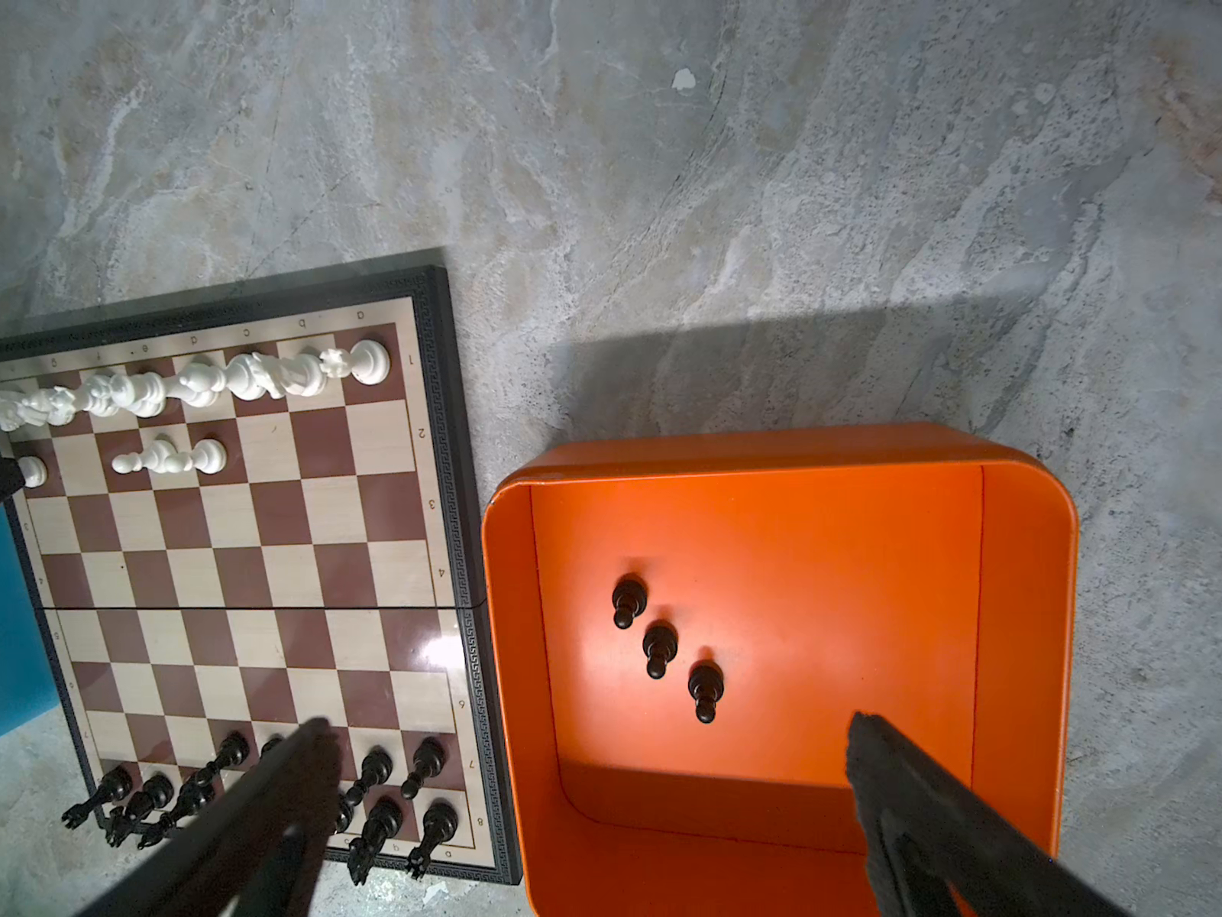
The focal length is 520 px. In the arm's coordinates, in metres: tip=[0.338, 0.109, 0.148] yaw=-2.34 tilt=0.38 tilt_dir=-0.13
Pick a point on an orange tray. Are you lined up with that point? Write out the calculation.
Orange tray: pixel (851, 562)
Spot straight below the gripper: (656, 520)
Error right in the image ≈ 0.079 m
Error up in the image ≈ -0.011 m
Image right, in the arm's axes = (cos(yaw), sin(yaw)) = (cos(-2.34), sin(-2.34)) = (-0.696, -0.718)
Image up, in the arm's axes = (-sin(yaw), cos(yaw)) = (0.718, -0.696)
Move = error right × image right + error up × image up = 0.079 × (-0.696, -0.718) + (-0.011) × (0.718, -0.696) = (-0.063, -0.049) m
Goal = tip + move = (0.338, 0.109) + (-0.063, -0.049) = (0.275, 0.060) m
Length of the move = √((-0.063)² + (-0.049)²) = 0.080 m
Lined up (within 0.02 m)? 0.080 ≥ 0.02, so no
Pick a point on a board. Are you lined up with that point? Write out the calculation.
Board: pixel (256, 597)
Spot straight below the gripper: (656, 520)
Error right in the image ≈ -0.207 m
Error up in the image ≈ -0.048 m
Image right, in the arm's axes = (cos(yaw), sin(yaw)) = (cos(-2.34), sin(-2.34)) = (-0.696, -0.718)
Image up, in the arm's axes = (-sin(yaw), cos(yaw)) = (0.718, -0.696)
Move = error right × image right + error up × image up = -0.207 × (-0.696, -0.718) + (-0.048) × (0.718, -0.696) = (0.110, 0.182) m
Goal = tip + move = (0.338, 0.109) + (0.110, 0.182) = (0.448, 0.291) m
Length of the move = √(0.110² + 0.182²) = 0.213 m
Lined up (within 0.02 m)? 0.213 ≥ 0.02, so no
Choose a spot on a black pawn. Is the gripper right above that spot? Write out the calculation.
Black pawn: pixel (113, 788)
Spot straight below the gripper: (656, 520)
Error right in the image ≈ -0.321 m
Error up in the image ≈ -0.172 m
Image right, in the arm's axes = (cos(yaw), sin(yaw)) = (cos(-2.34), sin(-2.34)) = (-0.696, -0.718)
Image up, in the arm's axes = (-sin(yaw), cos(yaw)) = (0.718, -0.696)
Move = error right × image right + error up × image up = -0.321 × (-0.696, -0.718) + (-0.172) × (0.718, -0.696) = (0.100, 0.350) m
Goal = tip + move = (0.338, 0.109) + (0.100, 0.350) = (0.438, 0.459) m
Length of the move = √(0.100² + 0.350²) = 0.364 m
Lined up (within 0.02 m)? 0.364 ≥ 0.02, so no
